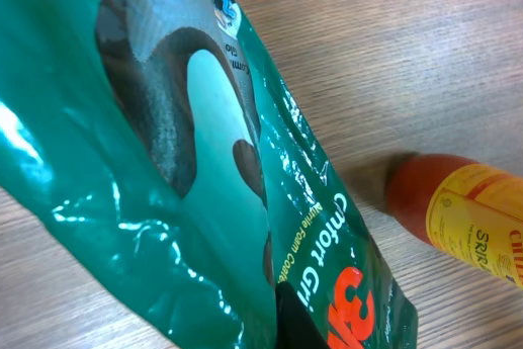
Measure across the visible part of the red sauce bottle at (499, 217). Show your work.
Actual size ≈ 5.2 cm
Endpoints: (477, 267), (518, 177)
Size in the image = √((518 − 477)² + (267 − 177)²) = 99 px
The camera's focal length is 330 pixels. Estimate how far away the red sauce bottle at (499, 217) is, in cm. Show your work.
Depth = focal length × actual size / size in the image = 330 × 5.2 / 99 = 17.3 cm
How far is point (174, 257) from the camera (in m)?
0.064
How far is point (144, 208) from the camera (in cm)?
6.3
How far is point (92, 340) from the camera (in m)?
0.224
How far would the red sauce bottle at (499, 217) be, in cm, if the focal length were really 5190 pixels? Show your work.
Depth = focal length × actual size / size in the image = 5190 × 5.2 / 99 = 272.6 cm
